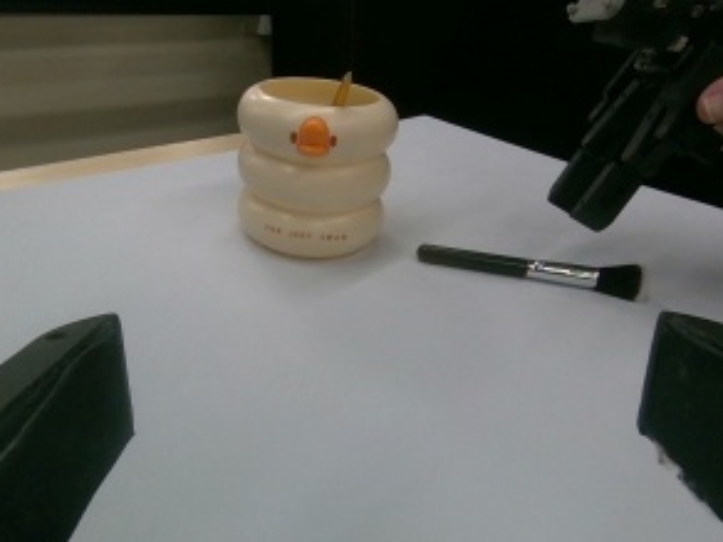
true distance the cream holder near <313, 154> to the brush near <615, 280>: 21.2 cm.
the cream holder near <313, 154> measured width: 9.8 cm.
